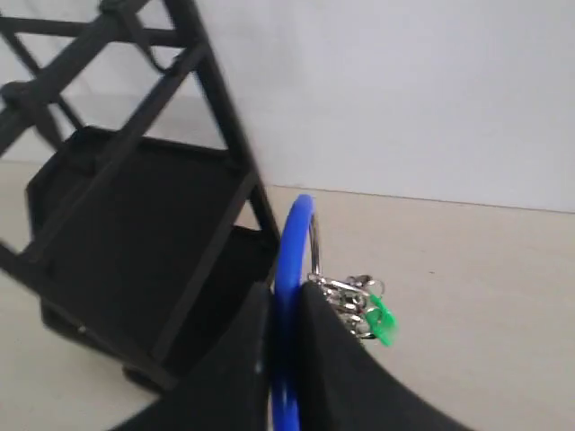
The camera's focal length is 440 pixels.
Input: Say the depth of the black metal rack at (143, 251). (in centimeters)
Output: That's 40.1 cm.
